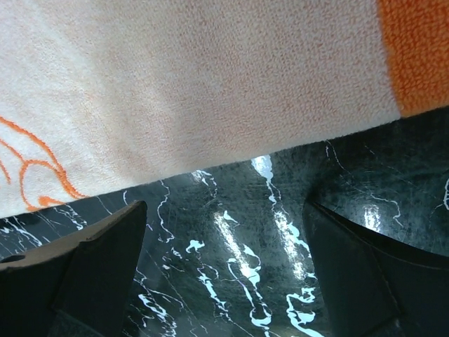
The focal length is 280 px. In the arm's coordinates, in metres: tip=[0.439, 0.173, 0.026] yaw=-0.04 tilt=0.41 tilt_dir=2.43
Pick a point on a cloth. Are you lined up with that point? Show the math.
Cloth: at (125, 94)
Where the gripper would land: (232, 190)
Offset right in the image ~ -0.048 m
Offset up in the image ~ 0.058 m
Image right, in the arm's axes = (cos(yaw), sin(yaw)) = (cos(-0.04), sin(-0.04)) = (0.999, -0.040)
Image up, in the arm's axes = (-sin(yaw), cos(yaw)) = (0.040, 0.999)
Move = offset right * image right + offset up * image up = -0.048 * (0.999, -0.040) + 0.058 * (0.040, 0.999) = (-0.046, 0.060) m
Goal = tip + move = (0.439, 0.173) + (-0.046, 0.060) = (0.393, 0.233) m
Length of the move = sqrt((-0.046)**2 + 0.060**2) = 0.076 m
Lined up (within 0.02 m)? 0.076 >= 0.02, so no
